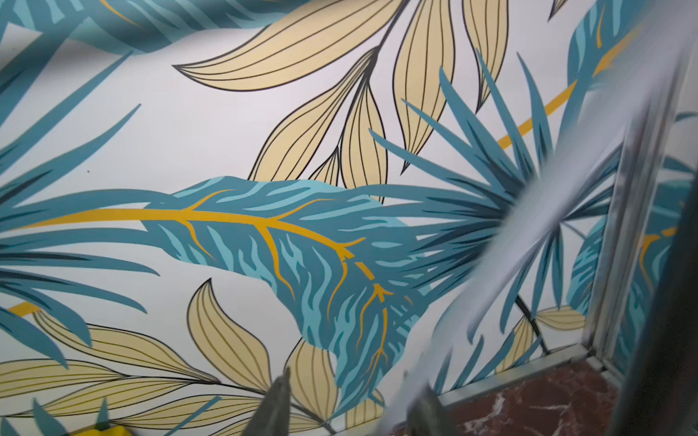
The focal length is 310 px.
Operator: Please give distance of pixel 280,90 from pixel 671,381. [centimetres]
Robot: Just about 35.0 cm.
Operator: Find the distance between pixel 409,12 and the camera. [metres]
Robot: The camera is 0.333 m from pixel 409,12.
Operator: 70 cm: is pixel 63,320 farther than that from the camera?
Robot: No
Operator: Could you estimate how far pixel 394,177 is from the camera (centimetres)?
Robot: Pixel 394,177 sits about 40.5 cm away.
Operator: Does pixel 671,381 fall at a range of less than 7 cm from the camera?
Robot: No
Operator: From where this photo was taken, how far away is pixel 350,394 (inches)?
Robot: Pixel 350,394 sits about 21.3 in away.
